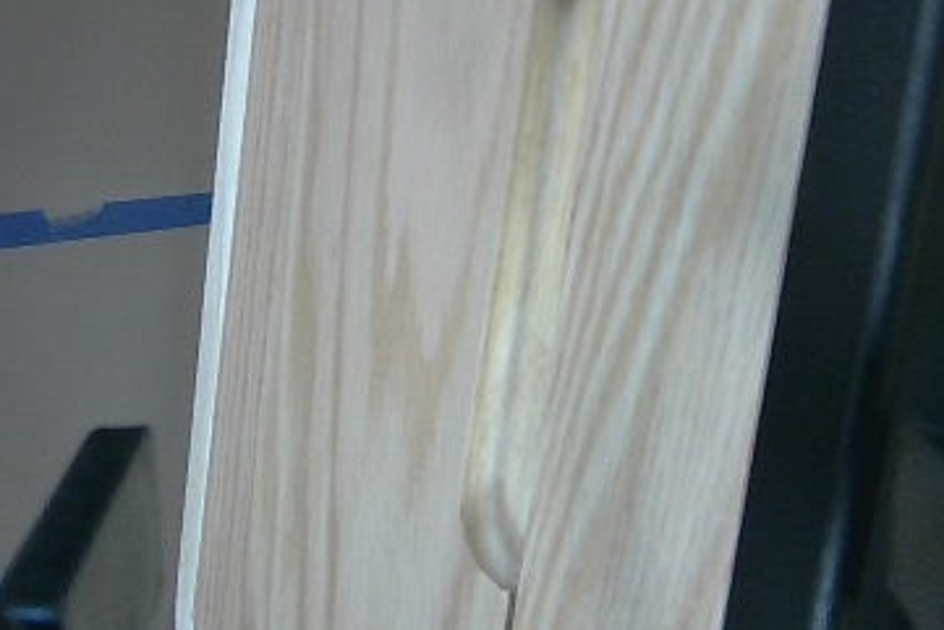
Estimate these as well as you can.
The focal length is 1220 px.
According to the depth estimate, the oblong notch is 23.4 centimeters from the camera.
